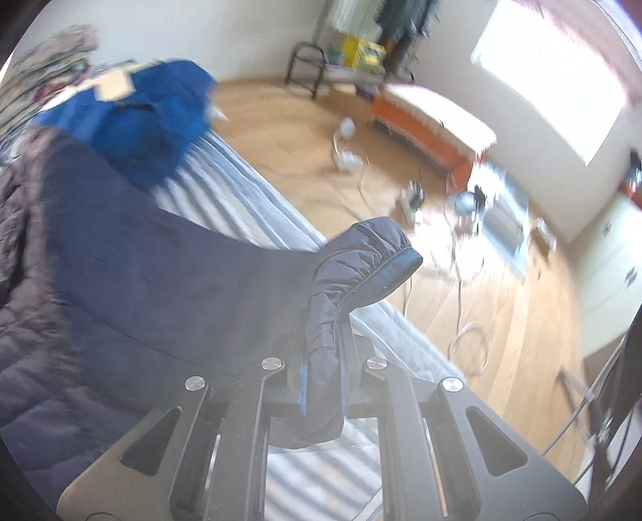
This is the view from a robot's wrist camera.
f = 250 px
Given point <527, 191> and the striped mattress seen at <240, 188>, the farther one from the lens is point <527, 191>.
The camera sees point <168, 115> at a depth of 24 cm.
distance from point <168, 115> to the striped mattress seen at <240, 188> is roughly 15 cm
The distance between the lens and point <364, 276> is 11 cm.
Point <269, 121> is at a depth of 117 cm.
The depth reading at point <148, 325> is 16 cm.
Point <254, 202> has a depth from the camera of 33 cm.
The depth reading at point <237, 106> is 122 cm.
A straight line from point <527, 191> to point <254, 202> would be 303 cm long.
